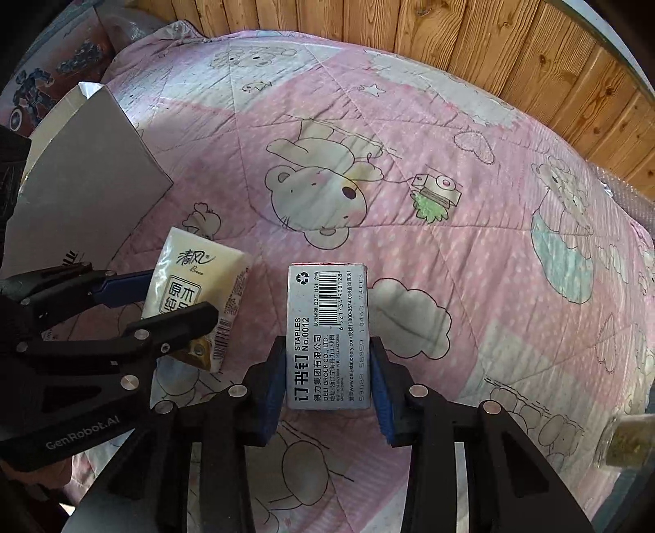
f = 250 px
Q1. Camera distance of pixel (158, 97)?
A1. 28 centimeters.

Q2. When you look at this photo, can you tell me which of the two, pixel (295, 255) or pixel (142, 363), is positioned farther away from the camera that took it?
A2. Pixel (295, 255).

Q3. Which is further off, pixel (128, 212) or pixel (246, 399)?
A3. Pixel (128, 212).

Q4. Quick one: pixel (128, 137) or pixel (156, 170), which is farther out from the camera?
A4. Pixel (156, 170).

